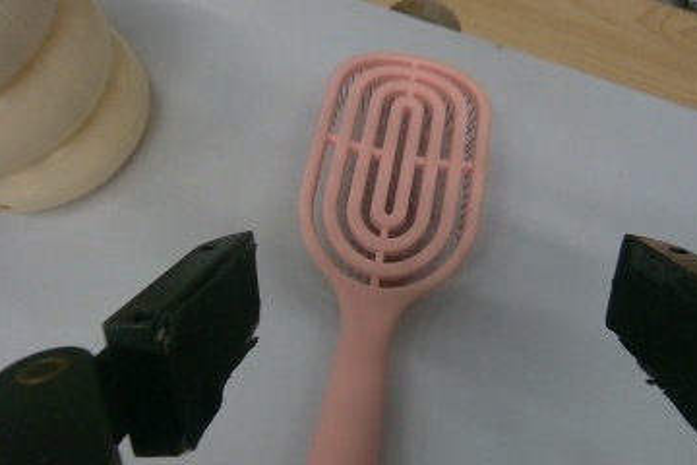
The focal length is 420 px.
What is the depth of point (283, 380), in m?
0.177
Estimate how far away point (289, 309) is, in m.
0.186
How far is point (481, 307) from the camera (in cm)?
19.3
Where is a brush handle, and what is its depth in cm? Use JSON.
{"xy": [349, 425], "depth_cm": 14.8}
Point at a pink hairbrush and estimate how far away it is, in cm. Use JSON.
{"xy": [395, 169], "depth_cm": 17.9}
